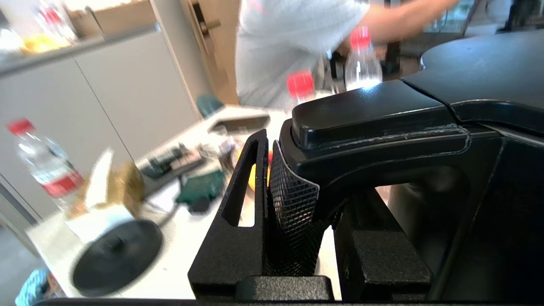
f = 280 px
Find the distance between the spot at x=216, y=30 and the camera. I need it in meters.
About 2.136 meters.

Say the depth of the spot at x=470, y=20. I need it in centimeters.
About 108.3 centimeters.

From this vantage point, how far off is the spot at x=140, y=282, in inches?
About 15.3 inches.

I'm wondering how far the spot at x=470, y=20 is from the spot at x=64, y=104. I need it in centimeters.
About 192.8 centimeters.

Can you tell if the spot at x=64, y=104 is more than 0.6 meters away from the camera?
Yes.

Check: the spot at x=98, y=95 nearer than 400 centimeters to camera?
Yes.

